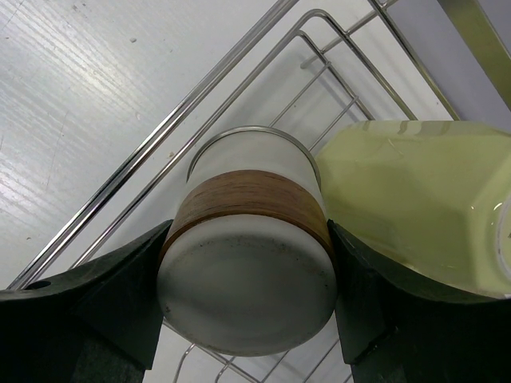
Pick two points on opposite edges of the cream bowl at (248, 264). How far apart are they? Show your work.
True size ≈ 10.1 cm
Opposite edges: (235, 128), (251, 356)
Size in pixels = √((251 − 235)² + (356 − 128)²) = 229 px
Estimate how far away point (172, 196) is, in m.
0.21
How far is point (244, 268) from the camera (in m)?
0.10
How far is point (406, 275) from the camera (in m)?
0.08
